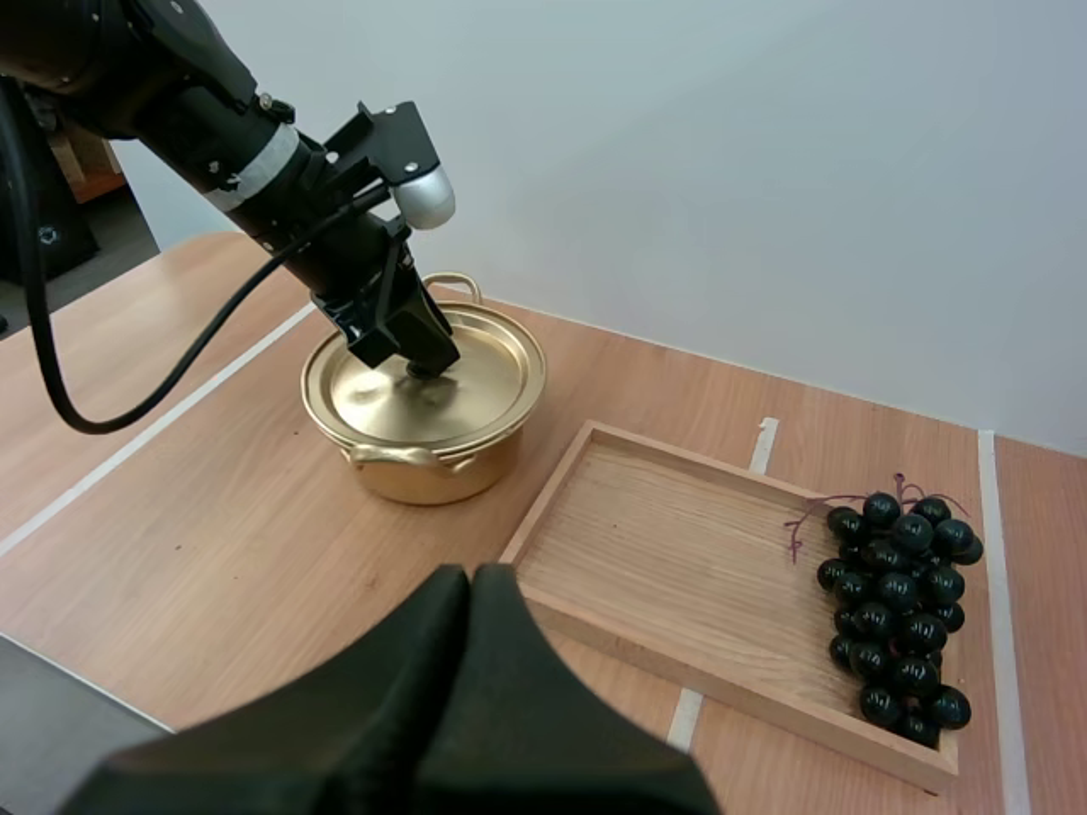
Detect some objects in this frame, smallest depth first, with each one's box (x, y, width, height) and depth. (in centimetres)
1. black grape bunch: [786, 474, 197, 275], 35.6 cm
2. gold pot: [302, 273, 245, 231], 41.9 cm
3. wooden tray: [503, 423, 455, 368], 42.4 cm

